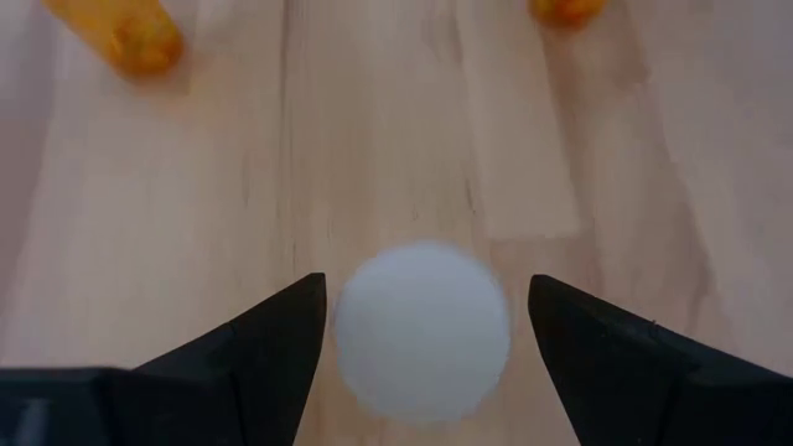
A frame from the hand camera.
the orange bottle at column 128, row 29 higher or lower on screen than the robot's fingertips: higher
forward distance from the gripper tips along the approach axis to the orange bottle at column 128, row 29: 4 in
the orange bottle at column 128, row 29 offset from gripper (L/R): 5 in to the left
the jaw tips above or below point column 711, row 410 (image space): above
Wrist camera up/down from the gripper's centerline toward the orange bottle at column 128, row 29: up
